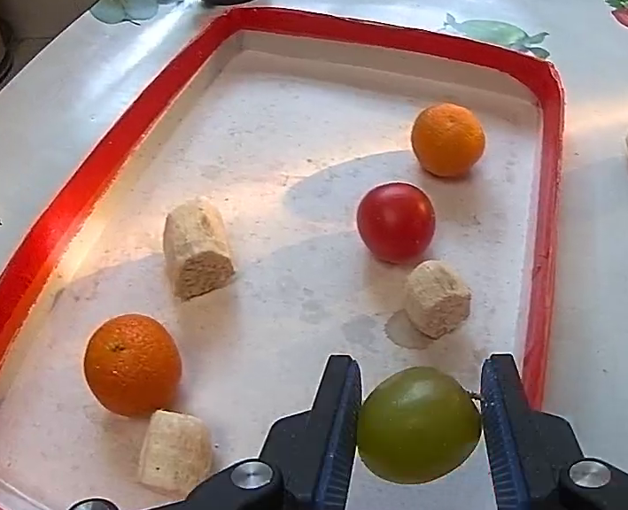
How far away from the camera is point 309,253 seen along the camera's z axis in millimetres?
234

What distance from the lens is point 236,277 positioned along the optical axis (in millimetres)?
229

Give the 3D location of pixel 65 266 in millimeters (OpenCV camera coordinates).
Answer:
(-115, 6, 232)

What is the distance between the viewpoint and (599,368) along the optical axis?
193 millimetres

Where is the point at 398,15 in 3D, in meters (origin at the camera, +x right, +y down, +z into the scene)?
(0.055, -0.171, 0.360)

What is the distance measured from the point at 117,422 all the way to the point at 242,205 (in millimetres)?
114

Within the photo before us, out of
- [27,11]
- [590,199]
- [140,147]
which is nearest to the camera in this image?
[590,199]

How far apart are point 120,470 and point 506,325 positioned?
0.159 m

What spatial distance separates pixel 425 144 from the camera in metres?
0.242

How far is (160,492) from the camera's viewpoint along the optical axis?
0.574 ft

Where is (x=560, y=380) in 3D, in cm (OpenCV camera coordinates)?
(9.4, 5.0, 19.3)

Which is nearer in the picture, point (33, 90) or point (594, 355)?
point (594, 355)

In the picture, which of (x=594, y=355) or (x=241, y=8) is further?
(x=241, y=8)

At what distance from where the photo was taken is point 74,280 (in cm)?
23.3

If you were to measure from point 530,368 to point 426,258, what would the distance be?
7.1cm

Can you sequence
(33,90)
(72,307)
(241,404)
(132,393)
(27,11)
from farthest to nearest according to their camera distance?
(27,11)
(33,90)
(72,307)
(241,404)
(132,393)

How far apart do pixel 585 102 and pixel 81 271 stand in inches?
11.65

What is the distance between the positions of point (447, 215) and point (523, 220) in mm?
36

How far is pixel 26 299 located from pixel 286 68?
7.90 inches

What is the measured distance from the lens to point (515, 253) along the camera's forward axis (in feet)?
0.748

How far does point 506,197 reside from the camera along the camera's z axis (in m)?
0.248

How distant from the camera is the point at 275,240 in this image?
0.787 feet

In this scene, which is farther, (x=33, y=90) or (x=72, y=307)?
(x=33, y=90)
